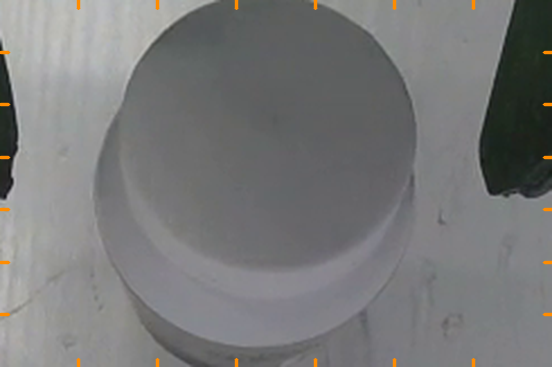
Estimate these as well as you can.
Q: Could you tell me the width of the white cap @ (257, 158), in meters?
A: 0.049 meters
